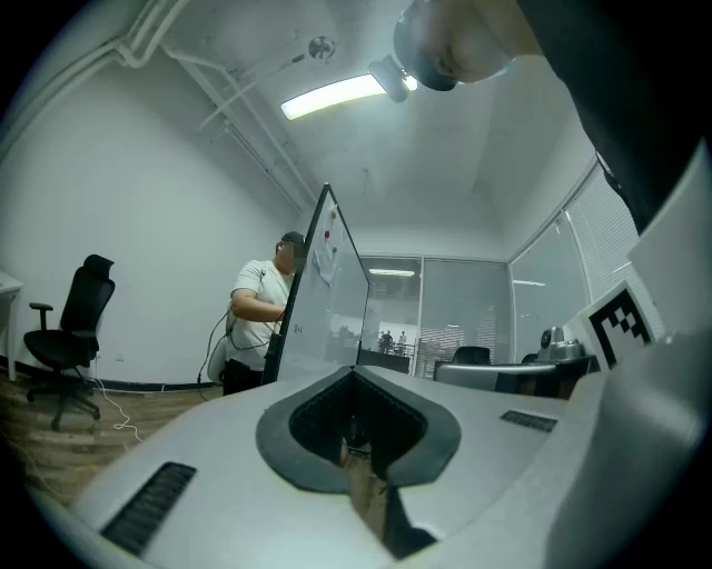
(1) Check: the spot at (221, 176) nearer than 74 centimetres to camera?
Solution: no
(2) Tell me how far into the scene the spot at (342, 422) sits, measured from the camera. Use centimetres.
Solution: about 8.3 centimetres
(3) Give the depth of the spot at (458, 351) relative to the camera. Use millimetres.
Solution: about 1187 millimetres
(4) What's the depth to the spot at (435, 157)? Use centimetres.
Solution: about 186.7 centimetres
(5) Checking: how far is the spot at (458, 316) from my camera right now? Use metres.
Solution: about 1.890 metres
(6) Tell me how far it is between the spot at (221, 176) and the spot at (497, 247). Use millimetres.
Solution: about 3875 millimetres
